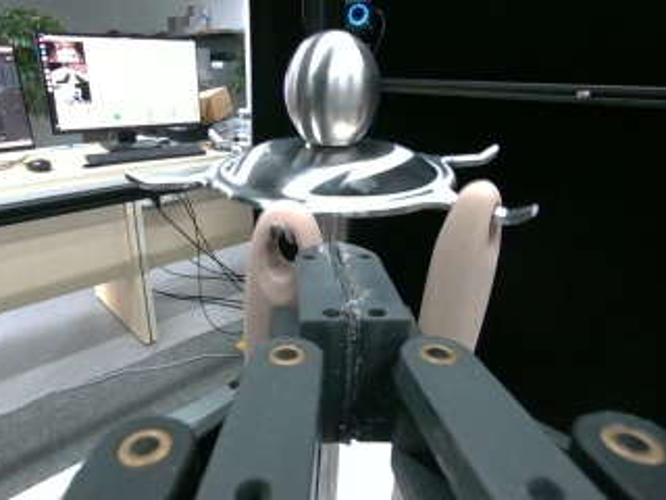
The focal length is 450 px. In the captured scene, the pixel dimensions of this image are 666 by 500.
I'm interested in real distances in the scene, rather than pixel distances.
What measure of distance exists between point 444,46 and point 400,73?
138mm

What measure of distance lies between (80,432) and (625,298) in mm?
1450

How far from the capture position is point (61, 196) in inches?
36.42

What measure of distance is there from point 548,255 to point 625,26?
495 mm

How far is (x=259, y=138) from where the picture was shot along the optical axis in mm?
1333

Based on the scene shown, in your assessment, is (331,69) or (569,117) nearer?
(331,69)

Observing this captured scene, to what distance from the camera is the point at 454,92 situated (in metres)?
1.159

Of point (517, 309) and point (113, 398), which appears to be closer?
point (517, 309)

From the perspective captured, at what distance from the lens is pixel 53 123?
1466 mm

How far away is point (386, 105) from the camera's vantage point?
1.299 meters

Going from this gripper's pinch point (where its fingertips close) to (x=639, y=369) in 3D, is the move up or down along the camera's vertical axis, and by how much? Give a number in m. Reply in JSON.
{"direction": "down", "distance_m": 0.257}

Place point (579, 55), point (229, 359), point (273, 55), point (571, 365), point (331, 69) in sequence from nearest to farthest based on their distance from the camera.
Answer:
point (331, 69)
point (579, 55)
point (571, 365)
point (273, 55)
point (229, 359)

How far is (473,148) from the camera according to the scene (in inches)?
46.38

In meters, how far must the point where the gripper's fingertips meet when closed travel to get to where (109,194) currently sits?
1.035

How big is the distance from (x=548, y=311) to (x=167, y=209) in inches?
47.15

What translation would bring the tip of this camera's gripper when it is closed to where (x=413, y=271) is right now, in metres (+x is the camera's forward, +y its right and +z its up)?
(1.266, 0.235, -0.059)

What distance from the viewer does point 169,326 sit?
5.790ft

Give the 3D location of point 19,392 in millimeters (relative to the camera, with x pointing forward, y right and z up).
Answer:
(1365, -1010, -461)

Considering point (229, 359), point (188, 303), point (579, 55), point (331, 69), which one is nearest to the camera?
point (331, 69)

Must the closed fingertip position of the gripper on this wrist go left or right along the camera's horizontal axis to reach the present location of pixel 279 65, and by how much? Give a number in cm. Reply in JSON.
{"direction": "left", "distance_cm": 15.6}

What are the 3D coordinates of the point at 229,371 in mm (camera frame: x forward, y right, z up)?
(1535, -358, -421)

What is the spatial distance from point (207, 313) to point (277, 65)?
3.448ft

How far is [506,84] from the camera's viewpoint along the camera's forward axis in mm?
1080

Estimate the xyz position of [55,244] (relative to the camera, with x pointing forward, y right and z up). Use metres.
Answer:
(1.324, -0.862, 0.016)

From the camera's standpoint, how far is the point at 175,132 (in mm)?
1753

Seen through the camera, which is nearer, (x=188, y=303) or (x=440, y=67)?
(x=440, y=67)

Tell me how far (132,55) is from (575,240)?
149.6 cm
